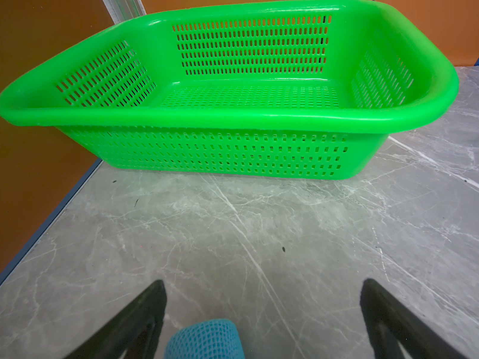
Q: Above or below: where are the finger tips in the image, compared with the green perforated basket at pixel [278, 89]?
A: below
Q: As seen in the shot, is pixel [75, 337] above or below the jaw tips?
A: below
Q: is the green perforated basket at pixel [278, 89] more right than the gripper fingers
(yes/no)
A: yes
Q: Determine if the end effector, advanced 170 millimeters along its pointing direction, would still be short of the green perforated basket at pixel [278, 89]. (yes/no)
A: yes
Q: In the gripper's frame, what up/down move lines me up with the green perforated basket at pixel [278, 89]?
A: up 59 millimeters
